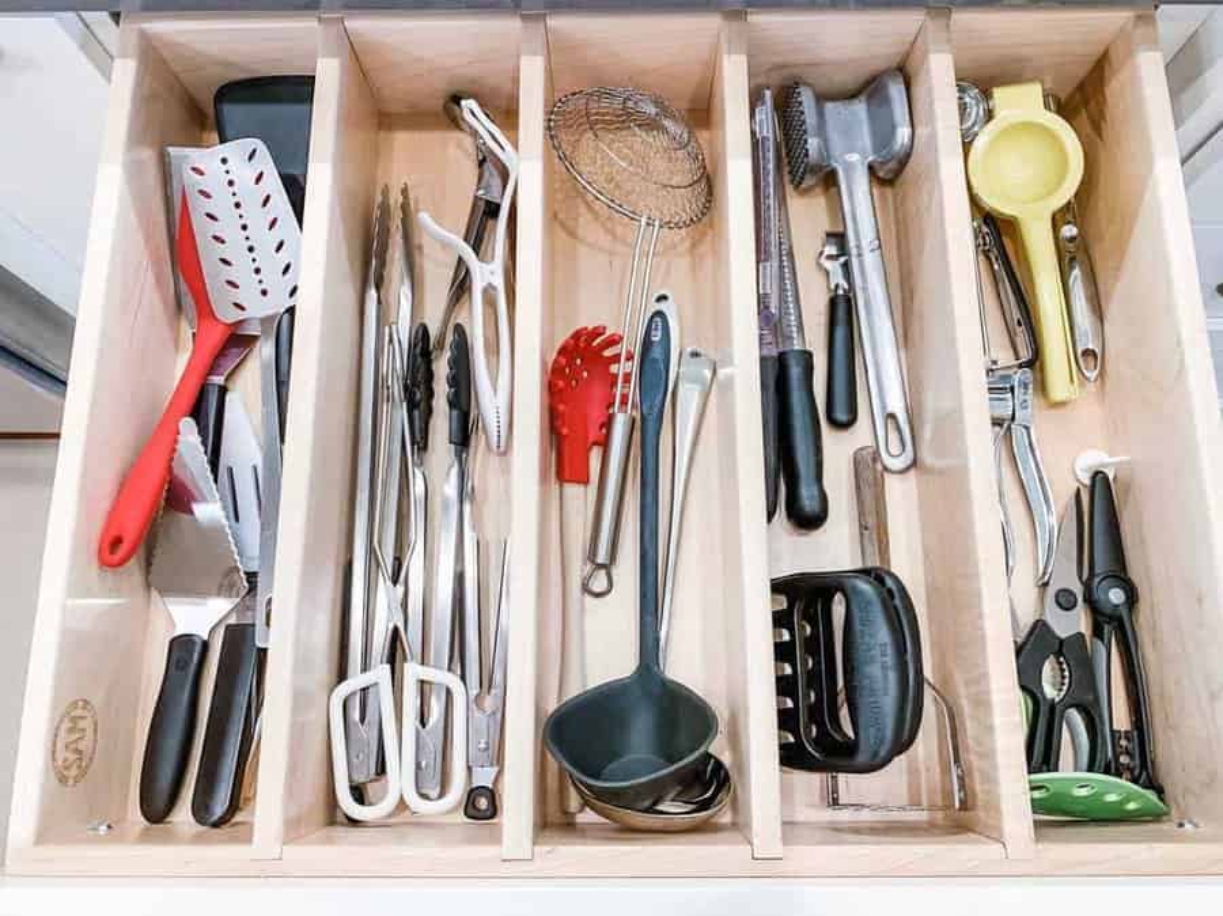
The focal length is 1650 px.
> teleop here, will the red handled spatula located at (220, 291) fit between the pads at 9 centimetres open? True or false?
True.
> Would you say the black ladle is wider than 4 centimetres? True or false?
True.
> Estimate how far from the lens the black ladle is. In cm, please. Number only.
100.6
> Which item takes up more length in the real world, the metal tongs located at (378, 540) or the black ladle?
metal tongs
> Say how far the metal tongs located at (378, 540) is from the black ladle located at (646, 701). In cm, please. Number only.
19.6
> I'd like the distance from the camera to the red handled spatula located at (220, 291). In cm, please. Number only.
106.1
